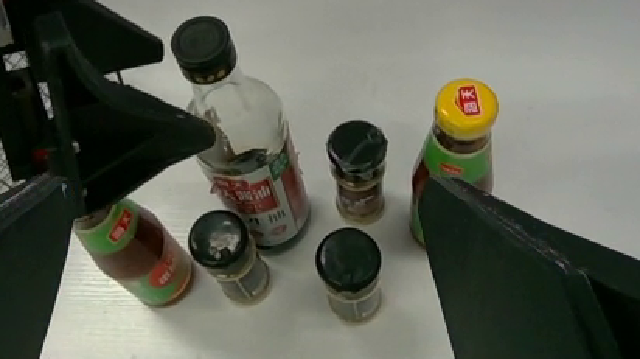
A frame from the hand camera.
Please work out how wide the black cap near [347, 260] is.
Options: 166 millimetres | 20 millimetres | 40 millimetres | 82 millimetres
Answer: 40 millimetres
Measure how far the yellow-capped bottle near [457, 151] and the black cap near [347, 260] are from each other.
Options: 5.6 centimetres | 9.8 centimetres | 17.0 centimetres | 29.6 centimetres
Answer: 9.8 centimetres
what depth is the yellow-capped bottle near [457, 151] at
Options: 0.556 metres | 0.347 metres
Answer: 0.347 metres
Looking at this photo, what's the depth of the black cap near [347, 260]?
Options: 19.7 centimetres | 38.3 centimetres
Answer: 38.3 centimetres
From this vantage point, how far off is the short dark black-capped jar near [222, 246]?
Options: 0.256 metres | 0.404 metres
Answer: 0.404 metres
